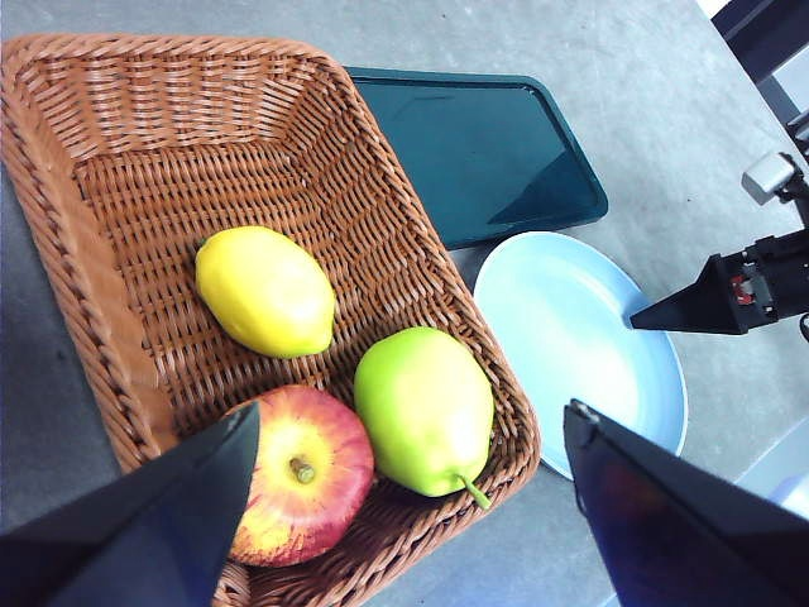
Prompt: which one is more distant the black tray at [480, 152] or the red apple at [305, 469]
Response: the black tray

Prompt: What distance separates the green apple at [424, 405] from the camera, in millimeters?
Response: 262 millimeters

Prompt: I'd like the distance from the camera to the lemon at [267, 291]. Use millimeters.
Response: 273 millimeters

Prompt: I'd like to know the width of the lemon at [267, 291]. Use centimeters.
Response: 6.6 centimeters

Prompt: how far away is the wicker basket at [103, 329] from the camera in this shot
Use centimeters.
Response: 22.9 centimeters

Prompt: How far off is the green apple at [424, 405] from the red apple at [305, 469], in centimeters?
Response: 6.0 centimeters

